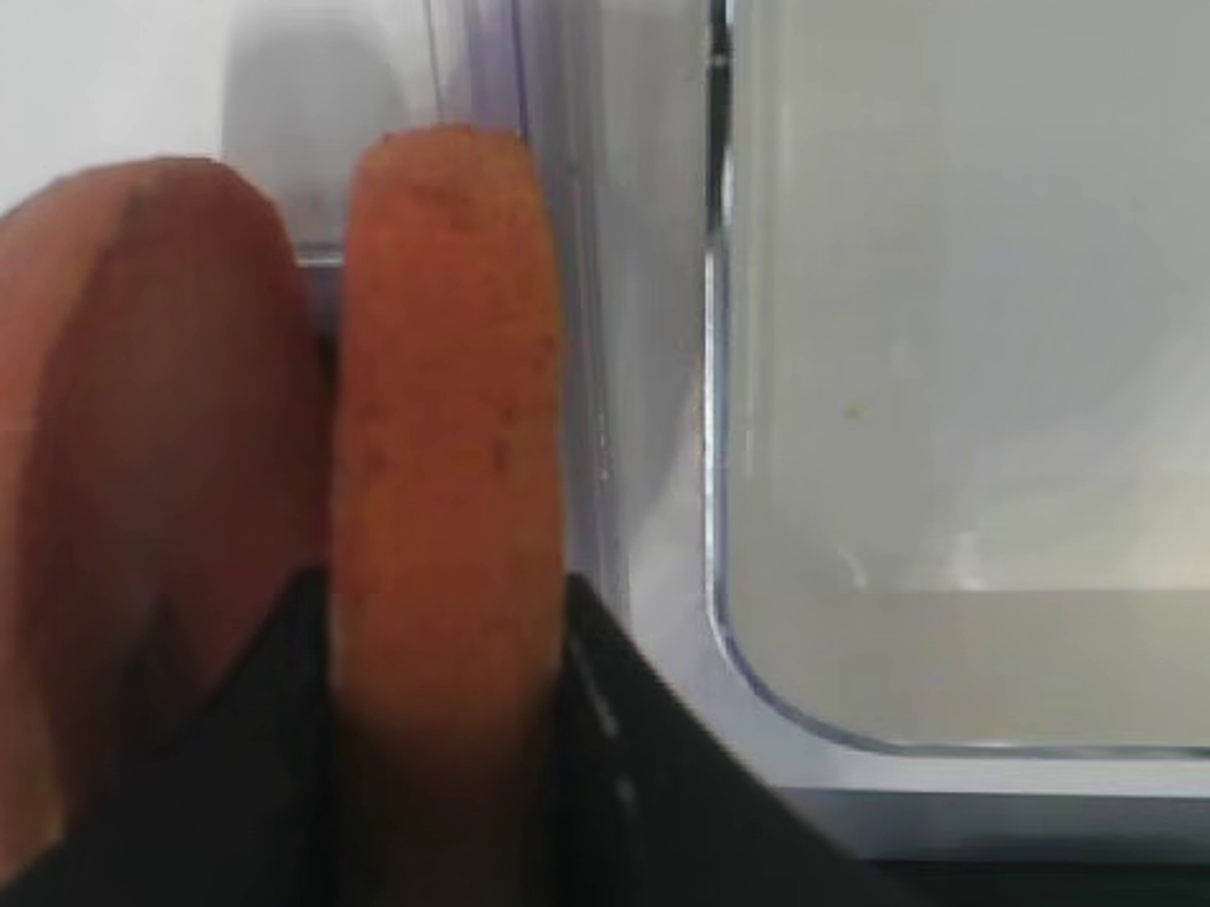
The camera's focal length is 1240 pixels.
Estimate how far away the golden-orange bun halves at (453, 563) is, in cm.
9.0
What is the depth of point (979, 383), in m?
0.177
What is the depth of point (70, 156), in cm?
17.8
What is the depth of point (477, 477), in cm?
9.0
